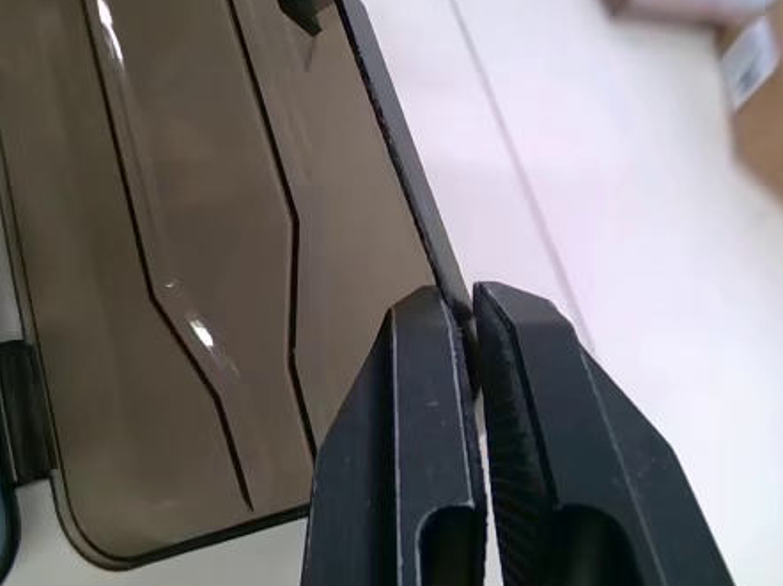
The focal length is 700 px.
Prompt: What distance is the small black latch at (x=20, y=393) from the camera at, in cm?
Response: 14.0 cm.

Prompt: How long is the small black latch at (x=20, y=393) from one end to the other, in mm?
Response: 29 mm.

